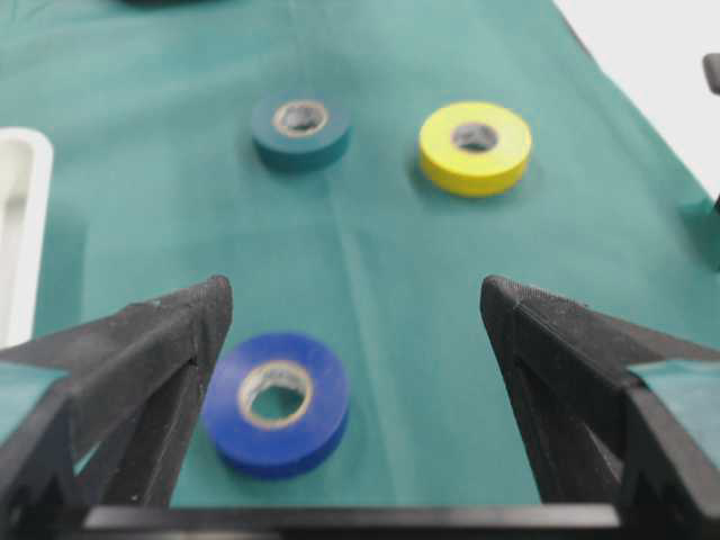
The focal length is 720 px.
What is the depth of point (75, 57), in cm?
59.4
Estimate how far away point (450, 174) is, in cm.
47.5
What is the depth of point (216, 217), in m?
0.474
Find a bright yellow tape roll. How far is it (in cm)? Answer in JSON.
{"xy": [476, 145], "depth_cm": 50.0}
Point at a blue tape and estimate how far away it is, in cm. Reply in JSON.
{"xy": [284, 450], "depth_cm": 34.5}
